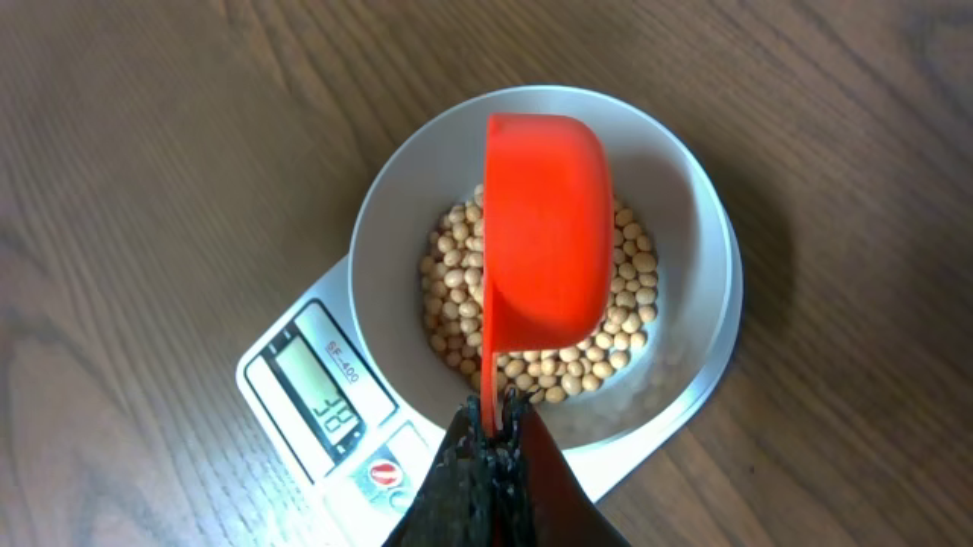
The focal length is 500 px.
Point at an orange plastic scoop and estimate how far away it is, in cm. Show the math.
Position in the image: (549, 225)
Endpoints: (485, 273), (610, 275)
Size in the image = sqrt((610 - 485)**2 + (275 - 273)**2) = 125 px
Real size ~ 2.7 cm
Depth = focal length * real size / size in the image = 500 * 2.7 / 125 = 10.8 cm
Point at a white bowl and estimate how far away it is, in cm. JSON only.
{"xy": [431, 173], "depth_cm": 18.5}
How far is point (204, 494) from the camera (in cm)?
24.6
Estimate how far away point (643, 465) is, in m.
0.21
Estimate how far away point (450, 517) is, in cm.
6.2
